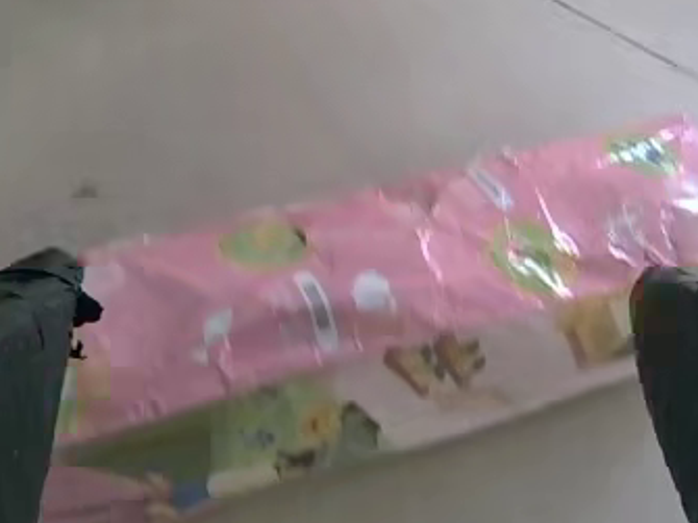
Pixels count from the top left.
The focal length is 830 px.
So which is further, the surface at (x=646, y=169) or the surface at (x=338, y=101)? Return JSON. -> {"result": "surface at (x=338, y=101)"}
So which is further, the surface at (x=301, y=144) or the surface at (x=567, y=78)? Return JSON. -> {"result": "surface at (x=567, y=78)"}
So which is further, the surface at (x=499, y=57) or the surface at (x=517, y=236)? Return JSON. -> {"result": "surface at (x=499, y=57)"}
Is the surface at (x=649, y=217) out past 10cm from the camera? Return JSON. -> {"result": true}
